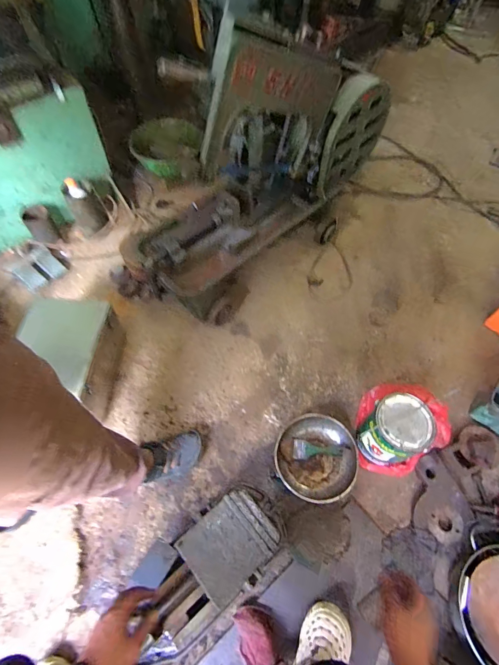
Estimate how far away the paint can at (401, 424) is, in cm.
103.5
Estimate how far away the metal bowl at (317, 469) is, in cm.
108.4
